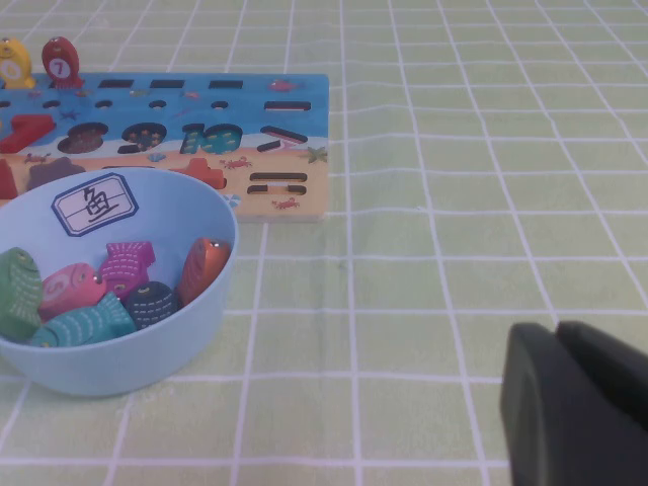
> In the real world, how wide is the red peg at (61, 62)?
2.6 cm
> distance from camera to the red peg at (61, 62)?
46.1 cm
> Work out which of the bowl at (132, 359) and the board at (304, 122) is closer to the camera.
the bowl
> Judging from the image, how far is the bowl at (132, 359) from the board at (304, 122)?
24.1 cm
